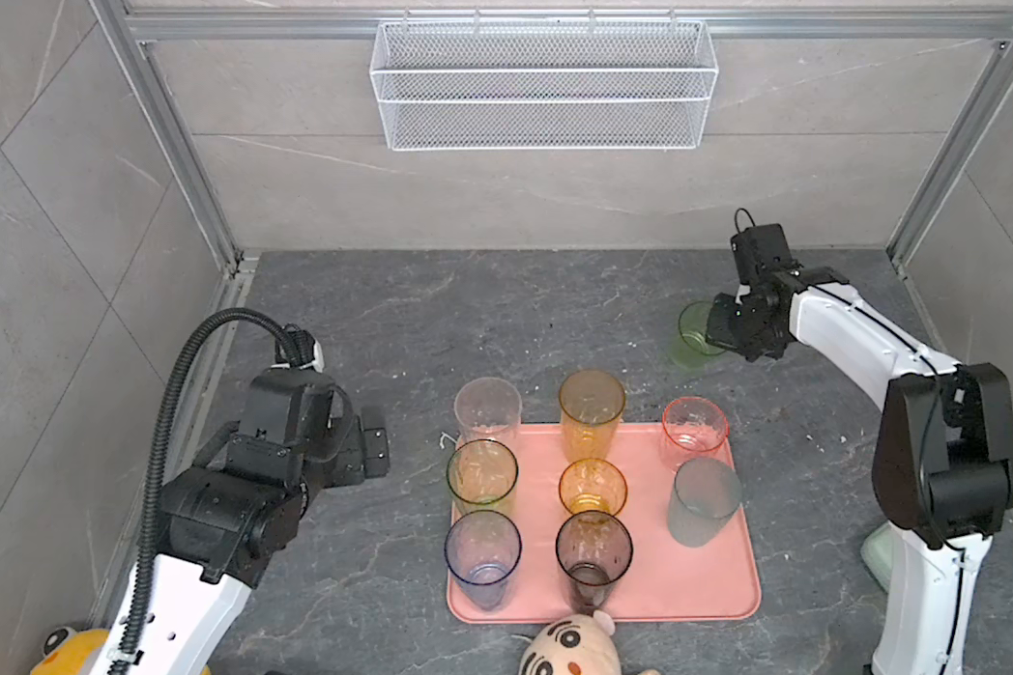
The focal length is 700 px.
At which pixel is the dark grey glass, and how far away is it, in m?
(592, 561), 0.870 m
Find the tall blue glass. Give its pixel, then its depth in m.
(485, 560), 0.855 m
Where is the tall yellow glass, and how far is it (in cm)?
(590, 420), 85.4 cm
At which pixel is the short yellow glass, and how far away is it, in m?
(588, 483), 0.910 m
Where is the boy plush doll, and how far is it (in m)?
(572, 663), 0.725 m
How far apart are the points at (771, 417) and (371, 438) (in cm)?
61.4
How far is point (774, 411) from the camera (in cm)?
103.3
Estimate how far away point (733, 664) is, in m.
0.81
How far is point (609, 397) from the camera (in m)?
0.89
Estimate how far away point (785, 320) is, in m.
0.75
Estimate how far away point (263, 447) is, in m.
0.52
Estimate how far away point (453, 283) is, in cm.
119.6
